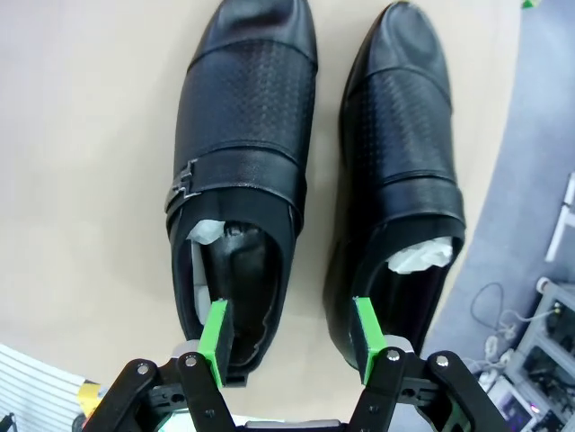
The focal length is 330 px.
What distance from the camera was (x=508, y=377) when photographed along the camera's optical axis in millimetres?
1508

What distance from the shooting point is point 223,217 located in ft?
0.483

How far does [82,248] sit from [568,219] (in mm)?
2054

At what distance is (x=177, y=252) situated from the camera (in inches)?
6.60

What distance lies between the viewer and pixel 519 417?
1.364m

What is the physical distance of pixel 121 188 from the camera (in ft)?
0.765

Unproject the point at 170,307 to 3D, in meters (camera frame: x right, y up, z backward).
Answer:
(-0.103, -0.074, -0.266)

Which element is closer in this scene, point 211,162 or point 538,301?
point 211,162

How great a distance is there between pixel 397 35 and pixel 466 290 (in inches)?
58.19

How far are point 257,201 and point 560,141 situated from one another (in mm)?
1825

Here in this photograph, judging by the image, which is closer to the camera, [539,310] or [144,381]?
[144,381]

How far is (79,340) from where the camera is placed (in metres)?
0.266

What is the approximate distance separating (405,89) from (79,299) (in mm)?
321

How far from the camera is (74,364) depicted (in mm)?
274

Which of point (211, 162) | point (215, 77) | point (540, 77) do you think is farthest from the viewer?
point (540, 77)

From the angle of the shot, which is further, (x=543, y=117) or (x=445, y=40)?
(x=543, y=117)

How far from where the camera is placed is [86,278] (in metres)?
0.250

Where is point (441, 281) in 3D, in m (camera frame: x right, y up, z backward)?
(0.103, -0.039, -0.200)

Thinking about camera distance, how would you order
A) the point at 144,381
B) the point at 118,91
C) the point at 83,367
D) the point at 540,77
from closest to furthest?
the point at 144,381 < the point at 118,91 < the point at 83,367 < the point at 540,77

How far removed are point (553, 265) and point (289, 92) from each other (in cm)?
201.1

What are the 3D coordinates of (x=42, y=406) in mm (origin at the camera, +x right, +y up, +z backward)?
(-503, -377, -451)

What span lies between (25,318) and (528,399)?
2200 mm

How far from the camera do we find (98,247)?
24.3 cm
